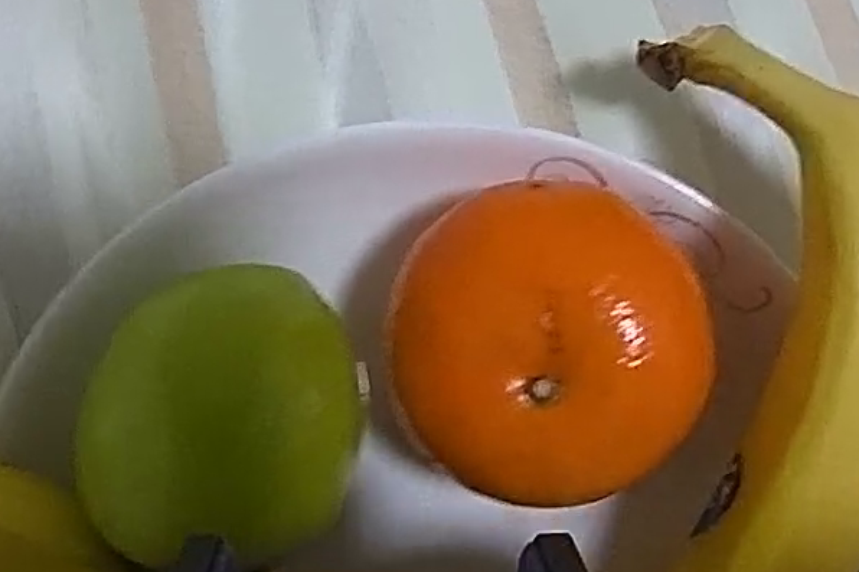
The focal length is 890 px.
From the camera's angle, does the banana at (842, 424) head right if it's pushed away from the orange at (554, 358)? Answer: yes
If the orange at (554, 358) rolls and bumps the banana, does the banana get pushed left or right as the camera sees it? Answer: right
